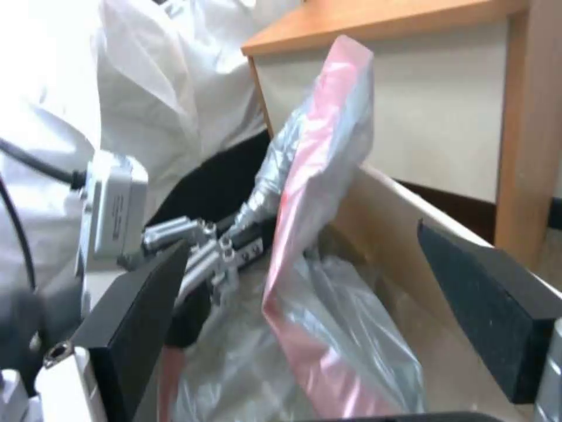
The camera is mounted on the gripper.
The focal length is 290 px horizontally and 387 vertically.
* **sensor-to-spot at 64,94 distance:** 320 millimeters
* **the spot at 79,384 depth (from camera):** 62 millimeters
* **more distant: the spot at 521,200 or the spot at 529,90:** The spot at 521,200
